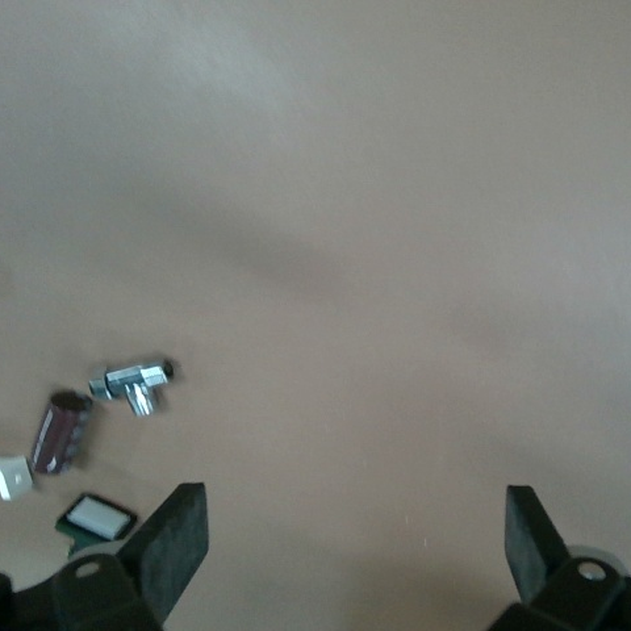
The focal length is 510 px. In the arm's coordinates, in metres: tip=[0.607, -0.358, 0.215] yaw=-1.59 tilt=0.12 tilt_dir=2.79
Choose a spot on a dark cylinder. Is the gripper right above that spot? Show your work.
Dark cylinder: pixel (66, 414)
Going straight down, the gripper lands at: (385, 345)
Gap right in the picture ≈ -0.241 m
Gap up in the picture ≈ -0.048 m
Picture right, in the arm's axes = (cos(yaw), sin(yaw)) = (cos(-1.59), sin(-1.59)) = (-0.019, -1.000)
Picture up, in the arm's axes = (-sin(yaw), cos(yaw)) = (1.000, -0.019)
Move = gap right · picture right + gap up · picture up = -0.241 · (-0.019, -1.000) + (-0.048) · (1.000, -0.019) = (-0.043, 0.242) m
New position = tip + move = (0.607, -0.358) + (-0.043, 0.242) = (0.564, -0.116) m
Length of the move = √((-0.043)² + 0.242²) = 0.246 m
Lined up (within 0.02 m)? 0.246 ≥ 0.02, so no
